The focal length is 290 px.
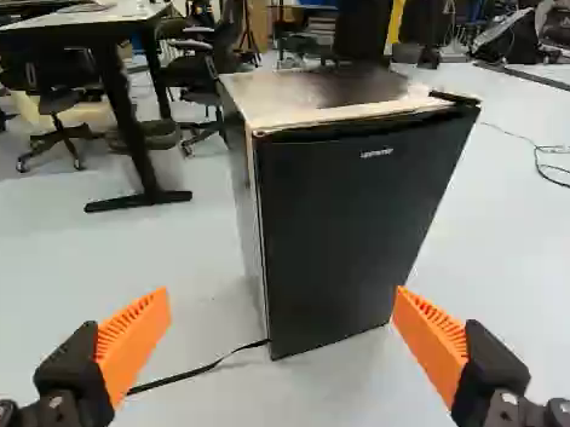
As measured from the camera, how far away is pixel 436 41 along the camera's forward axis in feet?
13.612

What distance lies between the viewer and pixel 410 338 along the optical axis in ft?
0.520

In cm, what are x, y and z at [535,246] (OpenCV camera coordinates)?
(124.3, 16.4, 140.6)

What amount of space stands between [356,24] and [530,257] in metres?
3.609

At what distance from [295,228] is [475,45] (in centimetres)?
580.5

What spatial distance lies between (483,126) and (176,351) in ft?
9.875

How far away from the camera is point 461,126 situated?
59.4 cm

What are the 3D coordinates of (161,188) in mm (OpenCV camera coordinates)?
(-704, -140, 1654)

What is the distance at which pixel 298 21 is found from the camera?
459.8 centimetres

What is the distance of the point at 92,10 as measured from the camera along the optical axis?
126.1cm

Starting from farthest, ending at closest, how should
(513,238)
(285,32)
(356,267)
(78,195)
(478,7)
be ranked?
(478,7) > (285,32) > (78,195) > (513,238) > (356,267)

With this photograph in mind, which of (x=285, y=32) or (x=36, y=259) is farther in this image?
(x=285, y=32)

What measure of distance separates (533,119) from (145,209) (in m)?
3.494

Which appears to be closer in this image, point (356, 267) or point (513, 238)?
point (356, 267)

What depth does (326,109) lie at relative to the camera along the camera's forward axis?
0.568m

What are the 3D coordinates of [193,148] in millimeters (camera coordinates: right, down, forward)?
(-694, -487, 2208)

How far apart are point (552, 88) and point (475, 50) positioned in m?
1.566

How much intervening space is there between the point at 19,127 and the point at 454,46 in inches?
253.18

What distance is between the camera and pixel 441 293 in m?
1.178

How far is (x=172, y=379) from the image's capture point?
90.4cm

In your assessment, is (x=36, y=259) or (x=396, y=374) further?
(x=36, y=259)

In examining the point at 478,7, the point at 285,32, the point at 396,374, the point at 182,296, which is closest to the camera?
the point at 396,374

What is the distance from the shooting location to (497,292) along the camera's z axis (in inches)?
46.57
